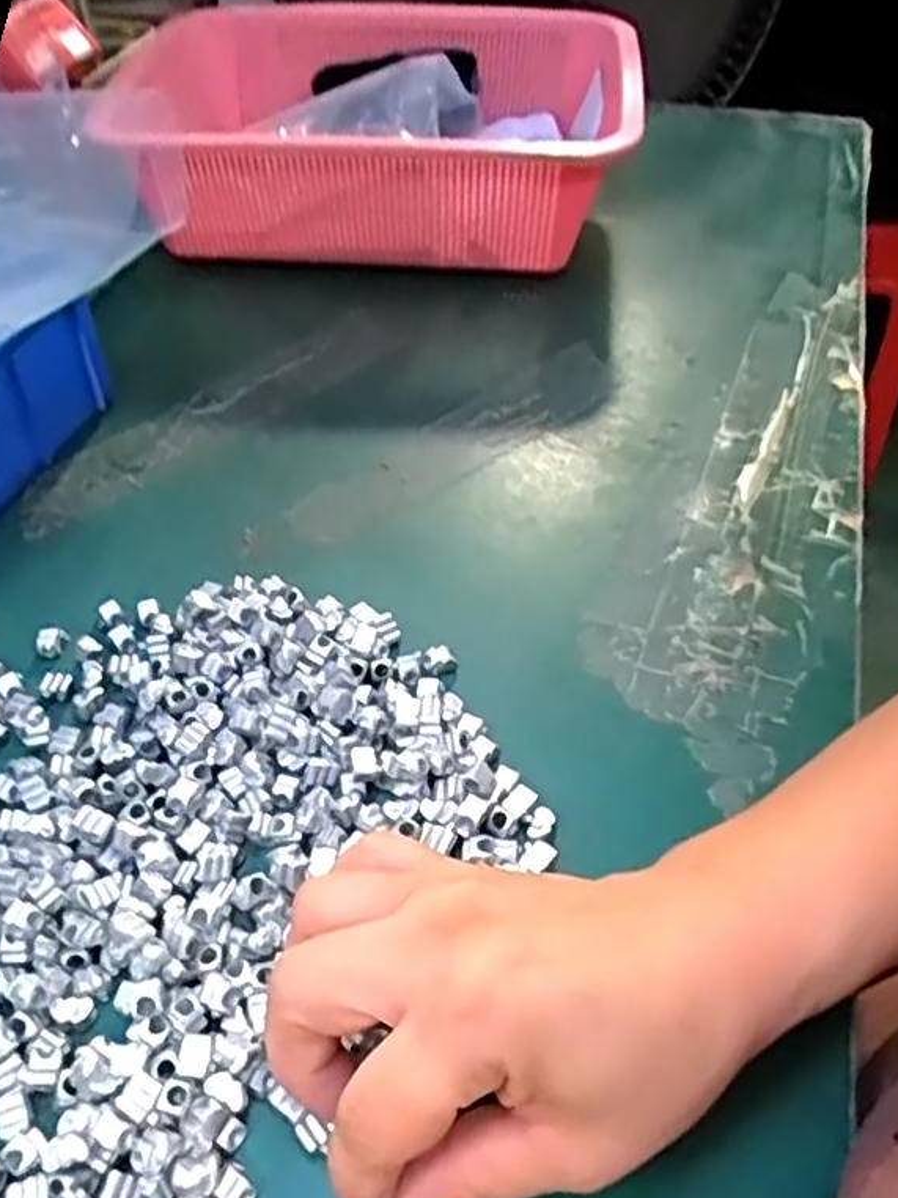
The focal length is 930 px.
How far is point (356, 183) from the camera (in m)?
0.507
